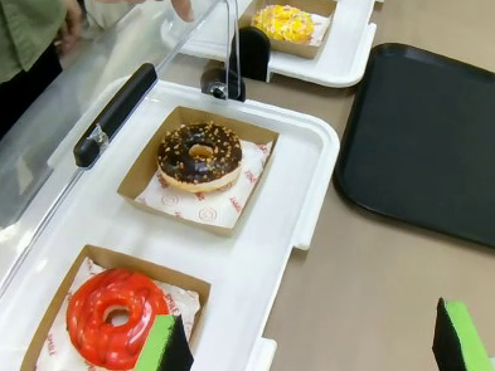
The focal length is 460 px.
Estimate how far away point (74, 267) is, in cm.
39.5
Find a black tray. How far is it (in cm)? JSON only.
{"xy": [440, 156], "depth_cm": 55.8}
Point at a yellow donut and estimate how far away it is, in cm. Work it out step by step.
Pixel: (282, 23)
Endpoints: (254, 19), (312, 27)
Span in pixels = sqrt((312 - 254)^2 + (27 - 19)^2) = 59 px
True span ≈ 9.0 cm
Depth = focal length * true span / span in pixels = 460 * 9.0 / 59 = 70.2 cm
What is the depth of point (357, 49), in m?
0.658
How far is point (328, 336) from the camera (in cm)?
40.2
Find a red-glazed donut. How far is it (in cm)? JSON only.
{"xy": [108, 345], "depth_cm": 34.0}
